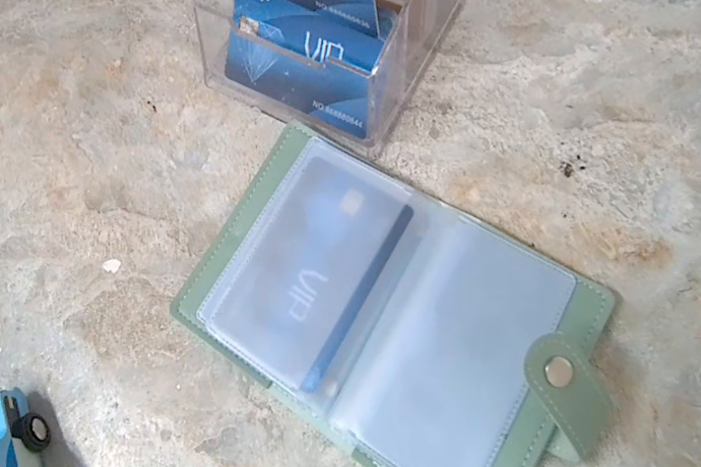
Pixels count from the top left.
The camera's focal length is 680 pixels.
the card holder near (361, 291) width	101 mm
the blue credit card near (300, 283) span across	57 mm
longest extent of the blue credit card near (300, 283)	87 mm
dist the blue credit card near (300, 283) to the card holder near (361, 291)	27 mm
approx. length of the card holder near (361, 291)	169 mm
